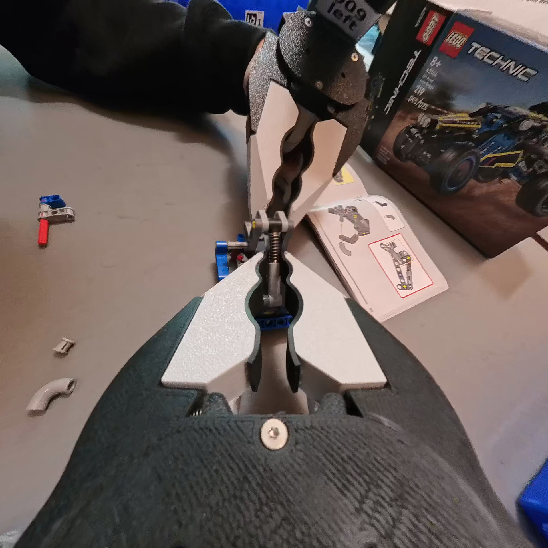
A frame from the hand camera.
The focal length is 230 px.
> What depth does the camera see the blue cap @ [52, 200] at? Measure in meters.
0.19 meters
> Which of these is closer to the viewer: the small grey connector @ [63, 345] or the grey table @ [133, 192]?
the small grey connector
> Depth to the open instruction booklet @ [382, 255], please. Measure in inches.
9 inches
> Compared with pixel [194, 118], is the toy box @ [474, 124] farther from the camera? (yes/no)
no
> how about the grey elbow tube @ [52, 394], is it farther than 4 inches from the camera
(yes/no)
yes
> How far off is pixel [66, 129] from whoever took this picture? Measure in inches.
10 inches
